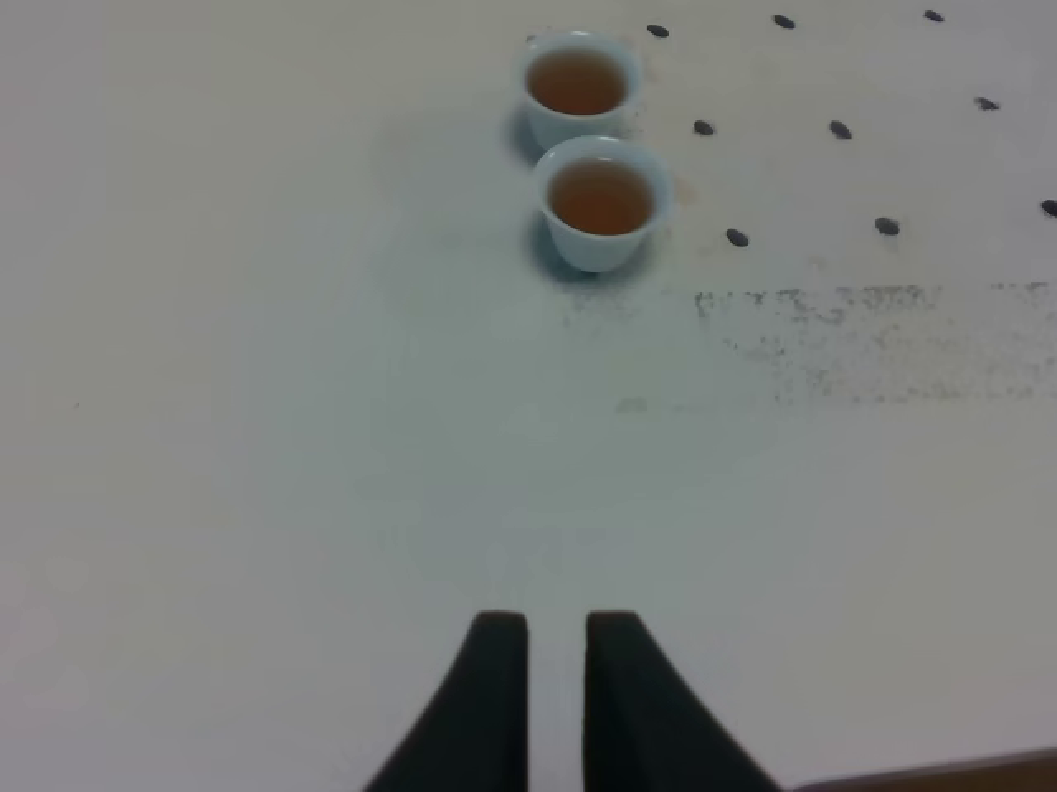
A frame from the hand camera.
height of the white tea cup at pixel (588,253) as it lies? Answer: 3.5 cm
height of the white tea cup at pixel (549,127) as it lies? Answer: 3.6 cm
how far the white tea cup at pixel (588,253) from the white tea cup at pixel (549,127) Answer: 7.5 cm
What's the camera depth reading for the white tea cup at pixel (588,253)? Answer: 40.9 cm
